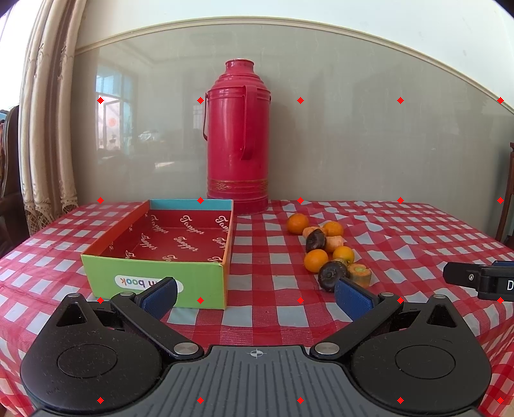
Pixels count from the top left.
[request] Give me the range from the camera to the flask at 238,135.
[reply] 47.6 cm
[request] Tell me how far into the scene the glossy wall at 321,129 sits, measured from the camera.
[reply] 63.0 cm
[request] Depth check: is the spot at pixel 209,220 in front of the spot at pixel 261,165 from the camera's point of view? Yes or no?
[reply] yes
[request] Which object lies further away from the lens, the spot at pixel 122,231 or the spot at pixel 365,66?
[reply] the spot at pixel 365,66
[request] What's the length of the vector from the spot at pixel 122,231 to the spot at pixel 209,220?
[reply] 16.7 cm
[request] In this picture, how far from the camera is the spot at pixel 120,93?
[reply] 56.0 cm
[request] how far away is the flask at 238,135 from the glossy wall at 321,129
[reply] 28.3 cm
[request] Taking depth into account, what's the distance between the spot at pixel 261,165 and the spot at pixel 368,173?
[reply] 36.8 cm
